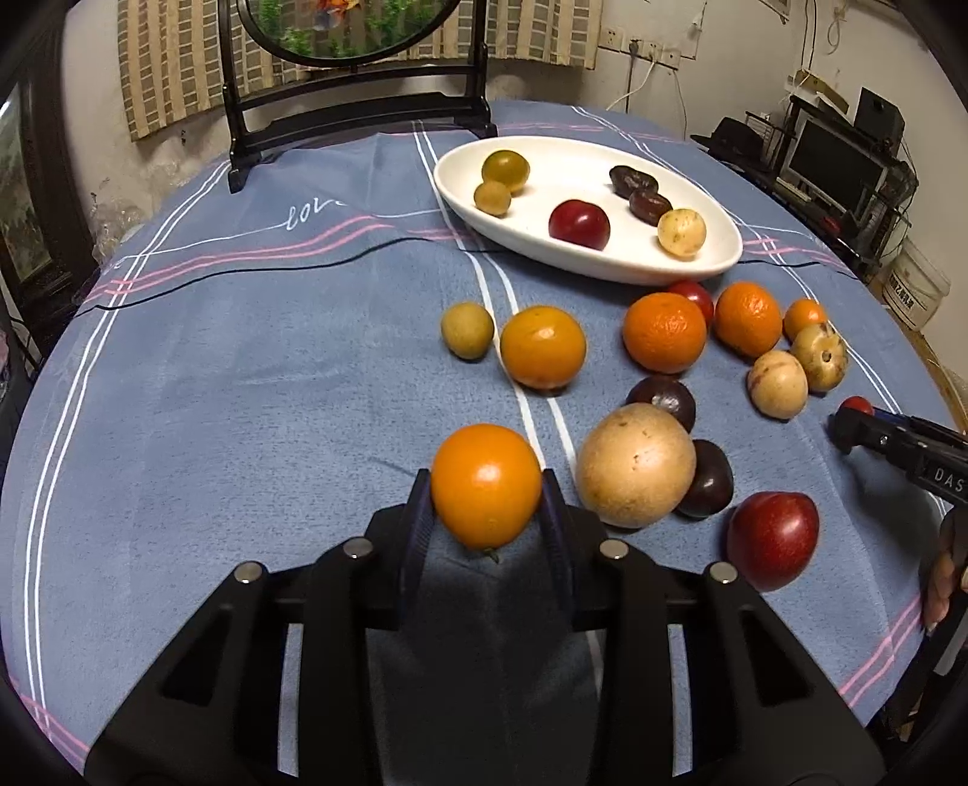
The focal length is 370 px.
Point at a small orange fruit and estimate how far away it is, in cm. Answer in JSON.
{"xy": [486, 481], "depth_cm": 10.2}
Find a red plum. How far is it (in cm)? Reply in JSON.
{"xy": [773, 539], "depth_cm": 9.2}
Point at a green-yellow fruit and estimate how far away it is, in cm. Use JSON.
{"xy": [506, 170], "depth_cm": 26.0}
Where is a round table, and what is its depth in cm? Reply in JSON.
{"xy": [242, 363], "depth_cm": 16.8}
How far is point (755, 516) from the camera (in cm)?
10.2
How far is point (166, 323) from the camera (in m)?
0.182
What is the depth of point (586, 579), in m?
0.071
